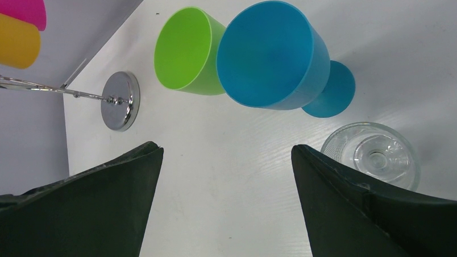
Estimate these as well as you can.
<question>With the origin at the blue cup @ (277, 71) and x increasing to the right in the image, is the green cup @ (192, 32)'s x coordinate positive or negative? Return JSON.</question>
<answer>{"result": "negative"}</answer>
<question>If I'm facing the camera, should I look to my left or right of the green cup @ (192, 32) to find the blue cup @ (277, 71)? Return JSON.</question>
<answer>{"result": "left"}</answer>
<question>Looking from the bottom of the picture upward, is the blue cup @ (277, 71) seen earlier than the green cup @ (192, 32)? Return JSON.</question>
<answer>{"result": "yes"}</answer>
